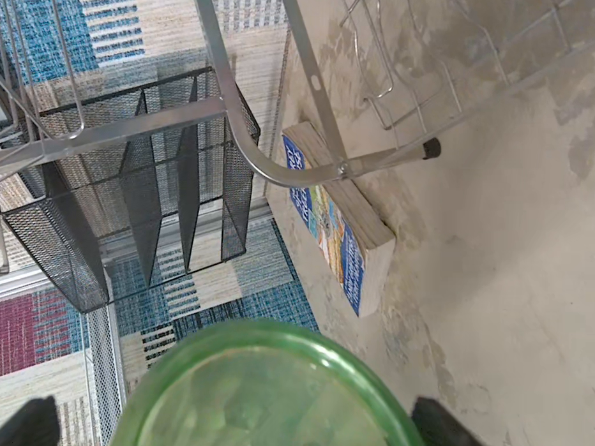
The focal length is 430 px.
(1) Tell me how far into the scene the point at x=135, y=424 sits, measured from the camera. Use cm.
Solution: Depth: 8.1 cm.
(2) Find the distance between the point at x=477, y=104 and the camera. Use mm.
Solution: About 296 mm from the camera.
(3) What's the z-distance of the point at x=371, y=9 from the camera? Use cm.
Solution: 37.5 cm or so.
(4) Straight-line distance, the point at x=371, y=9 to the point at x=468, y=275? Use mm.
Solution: ~222 mm
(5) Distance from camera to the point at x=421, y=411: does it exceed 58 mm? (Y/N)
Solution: Y.
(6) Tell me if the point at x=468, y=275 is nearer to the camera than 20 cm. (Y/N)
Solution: N.
